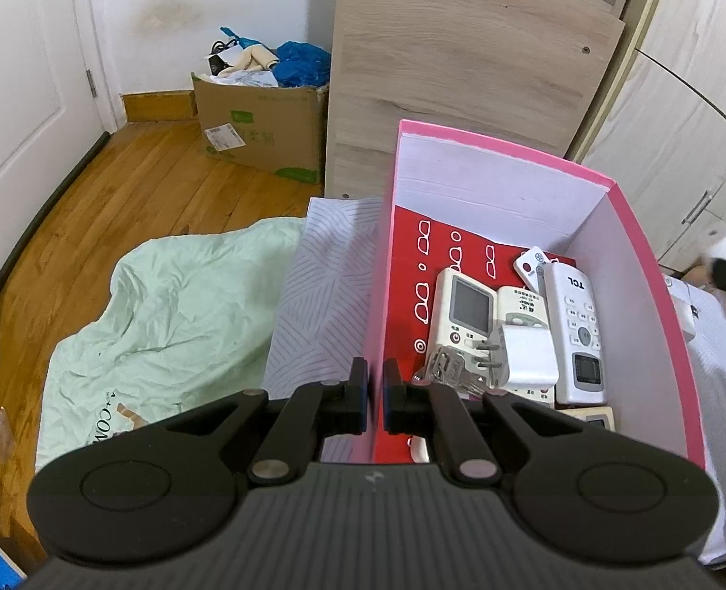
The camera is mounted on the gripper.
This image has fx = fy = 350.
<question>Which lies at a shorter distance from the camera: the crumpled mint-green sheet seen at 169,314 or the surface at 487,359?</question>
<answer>the surface at 487,359</answer>
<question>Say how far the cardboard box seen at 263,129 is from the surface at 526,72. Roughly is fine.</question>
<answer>about 57 cm</answer>
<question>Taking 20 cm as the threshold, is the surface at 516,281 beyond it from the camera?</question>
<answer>yes</answer>
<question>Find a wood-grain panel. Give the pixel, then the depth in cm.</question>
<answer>463,86, 50 cm</answer>
